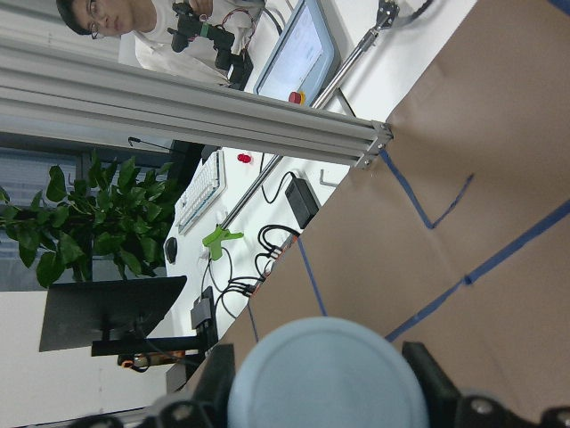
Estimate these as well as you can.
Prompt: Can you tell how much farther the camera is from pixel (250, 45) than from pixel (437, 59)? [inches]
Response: 25.5 in.

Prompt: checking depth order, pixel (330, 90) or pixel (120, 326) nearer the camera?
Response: Pixel (330, 90).

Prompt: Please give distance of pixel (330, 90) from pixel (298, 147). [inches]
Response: 11.3 in.

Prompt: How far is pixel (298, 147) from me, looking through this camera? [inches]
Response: 20.3 in.

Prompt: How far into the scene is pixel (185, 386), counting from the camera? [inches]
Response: 48.1 in.

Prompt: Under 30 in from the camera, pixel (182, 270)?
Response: No.

